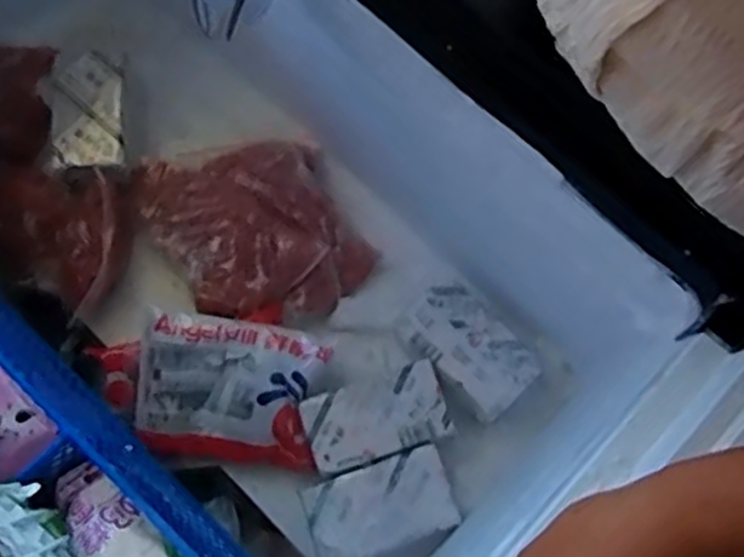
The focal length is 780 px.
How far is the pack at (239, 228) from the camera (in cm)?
71.7
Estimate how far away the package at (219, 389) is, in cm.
68.0
